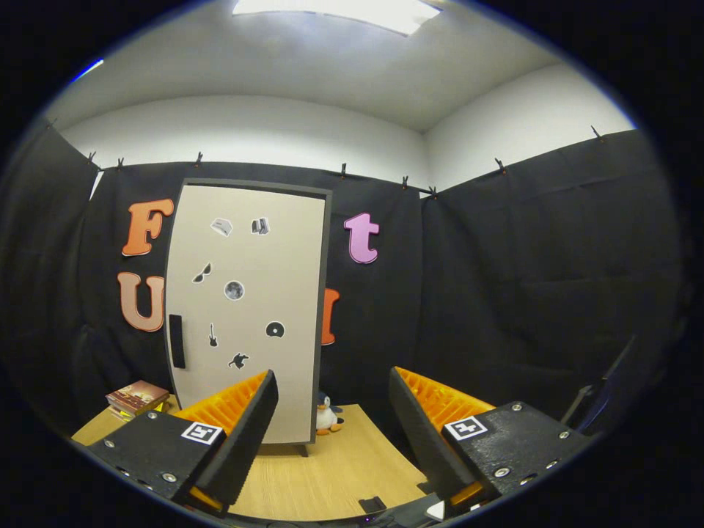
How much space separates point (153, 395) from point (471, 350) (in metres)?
1.30

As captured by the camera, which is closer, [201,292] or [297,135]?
[201,292]

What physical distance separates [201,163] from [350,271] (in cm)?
97.7

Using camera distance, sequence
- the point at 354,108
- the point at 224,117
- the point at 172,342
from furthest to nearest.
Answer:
the point at 354,108 > the point at 224,117 > the point at 172,342

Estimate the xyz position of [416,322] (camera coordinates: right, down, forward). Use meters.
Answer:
(0.339, 0.344, 1.190)

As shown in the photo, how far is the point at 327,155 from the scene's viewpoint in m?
1.30

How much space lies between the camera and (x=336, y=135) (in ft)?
4.44

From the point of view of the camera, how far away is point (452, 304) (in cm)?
105.4

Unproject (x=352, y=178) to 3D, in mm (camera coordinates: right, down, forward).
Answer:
(9, -521, 1206)

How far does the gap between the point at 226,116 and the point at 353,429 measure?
2054 millimetres

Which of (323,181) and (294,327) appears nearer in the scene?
(294,327)

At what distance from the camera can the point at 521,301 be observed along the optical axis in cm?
73.9

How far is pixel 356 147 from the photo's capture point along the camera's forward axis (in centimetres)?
138.5

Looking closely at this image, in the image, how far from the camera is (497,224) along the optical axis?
88.2cm

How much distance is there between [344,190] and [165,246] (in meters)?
0.91

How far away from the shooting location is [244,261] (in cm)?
40.0

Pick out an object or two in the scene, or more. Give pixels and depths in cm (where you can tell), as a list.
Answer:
- small penguin toy (325, 414): 75.0 cm
- tall shoe cabinet (247, 307): 39.4 cm
- wooden table (327, 469)
- black vertical handle (177, 340): 33.4 cm

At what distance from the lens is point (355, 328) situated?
1.09m
